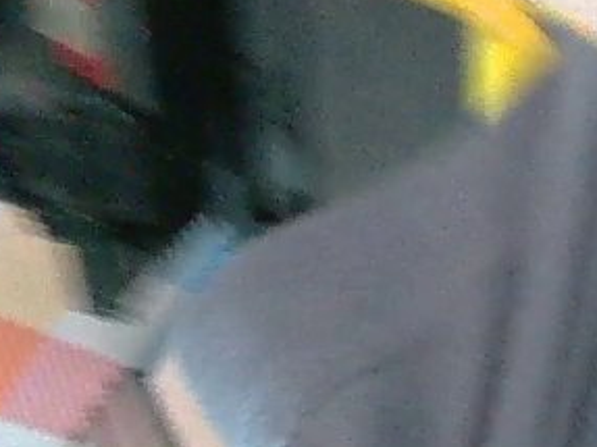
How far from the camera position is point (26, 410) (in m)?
0.741

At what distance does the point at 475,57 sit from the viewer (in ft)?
0.445

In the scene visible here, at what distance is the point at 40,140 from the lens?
6.39 inches

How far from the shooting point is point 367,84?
14.5 centimetres

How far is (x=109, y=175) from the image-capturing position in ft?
0.492

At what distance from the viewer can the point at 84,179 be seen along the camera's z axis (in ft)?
0.497

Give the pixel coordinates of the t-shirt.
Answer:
(477, 339)

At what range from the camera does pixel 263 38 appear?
15.4cm

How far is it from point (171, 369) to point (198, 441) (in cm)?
9.7

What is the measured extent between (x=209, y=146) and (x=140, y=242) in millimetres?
23

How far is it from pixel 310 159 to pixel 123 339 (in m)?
0.628

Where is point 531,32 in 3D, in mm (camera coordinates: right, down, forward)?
(40, -33, 138)

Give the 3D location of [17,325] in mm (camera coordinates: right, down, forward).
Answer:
(-229, 86, 713)

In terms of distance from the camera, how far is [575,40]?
0.140m
